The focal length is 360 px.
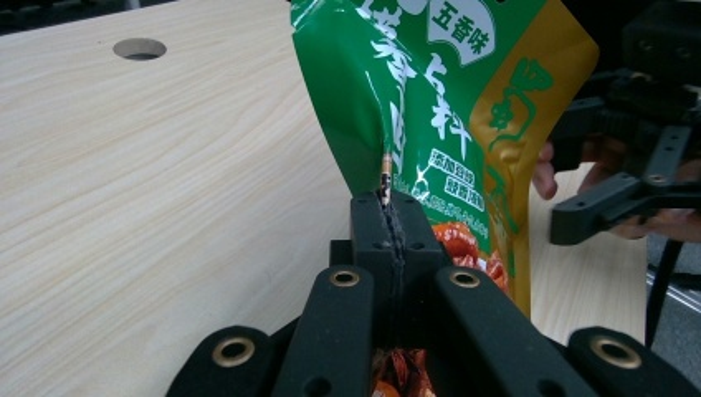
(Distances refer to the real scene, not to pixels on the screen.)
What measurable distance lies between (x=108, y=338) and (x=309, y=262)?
0.118 metres

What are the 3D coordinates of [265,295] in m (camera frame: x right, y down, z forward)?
(-0.052, 0.059, 0.220)

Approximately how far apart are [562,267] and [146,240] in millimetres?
305

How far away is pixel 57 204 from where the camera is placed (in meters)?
0.235

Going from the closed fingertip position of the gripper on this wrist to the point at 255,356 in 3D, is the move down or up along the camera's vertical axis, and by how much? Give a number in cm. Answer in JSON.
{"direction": "down", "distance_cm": 1.7}

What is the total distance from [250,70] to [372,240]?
36.2cm

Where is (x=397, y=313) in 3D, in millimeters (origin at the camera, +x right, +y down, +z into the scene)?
(10, 25, 79)

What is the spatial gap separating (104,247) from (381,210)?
20.8cm

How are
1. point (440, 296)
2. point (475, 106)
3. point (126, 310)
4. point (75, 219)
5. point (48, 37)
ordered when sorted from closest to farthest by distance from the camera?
point (440, 296) → point (475, 106) → point (126, 310) → point (75, 219) → point (48, 37)

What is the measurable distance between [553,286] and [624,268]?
0.079 meters

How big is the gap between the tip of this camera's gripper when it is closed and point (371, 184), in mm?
16

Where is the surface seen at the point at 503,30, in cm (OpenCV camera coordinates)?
(6.3, -7.0, 14.8)

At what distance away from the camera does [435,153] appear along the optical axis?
0.126 metres

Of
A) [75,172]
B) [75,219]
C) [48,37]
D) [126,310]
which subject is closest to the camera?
[126,310]

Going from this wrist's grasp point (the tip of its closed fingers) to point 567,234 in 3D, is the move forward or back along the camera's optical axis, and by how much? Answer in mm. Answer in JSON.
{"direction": "forward", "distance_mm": 55}

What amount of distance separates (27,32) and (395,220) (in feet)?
1.514

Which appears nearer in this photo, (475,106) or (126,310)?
(475,106)

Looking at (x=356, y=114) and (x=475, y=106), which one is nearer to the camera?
(x=356, y=114)

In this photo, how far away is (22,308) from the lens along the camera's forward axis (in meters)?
0.190

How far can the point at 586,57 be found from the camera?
156 millimetres

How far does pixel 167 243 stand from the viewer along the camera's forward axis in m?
0.231

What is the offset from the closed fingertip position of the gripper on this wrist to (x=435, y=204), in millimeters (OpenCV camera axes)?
(19, -6, 7)

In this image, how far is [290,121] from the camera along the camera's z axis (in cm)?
34.1

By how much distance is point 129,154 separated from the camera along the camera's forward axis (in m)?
0.276

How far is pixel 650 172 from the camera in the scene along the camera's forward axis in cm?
17.3

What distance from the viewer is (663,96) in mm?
200

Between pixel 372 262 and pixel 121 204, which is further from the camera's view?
pixel 121 204
